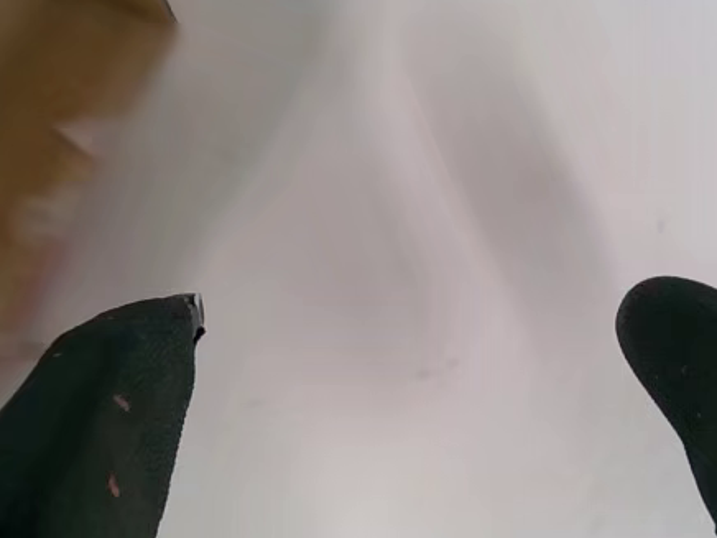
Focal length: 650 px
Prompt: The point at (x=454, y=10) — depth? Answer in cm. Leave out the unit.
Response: 16.9

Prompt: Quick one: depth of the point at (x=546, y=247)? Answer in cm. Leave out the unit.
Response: 15.2

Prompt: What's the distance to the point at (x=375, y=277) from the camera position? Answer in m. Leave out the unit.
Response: 0.167

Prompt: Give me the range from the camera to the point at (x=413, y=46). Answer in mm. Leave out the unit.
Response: 172

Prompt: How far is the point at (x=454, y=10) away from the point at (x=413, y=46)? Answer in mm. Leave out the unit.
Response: 14

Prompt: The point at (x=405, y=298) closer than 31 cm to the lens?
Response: Yes

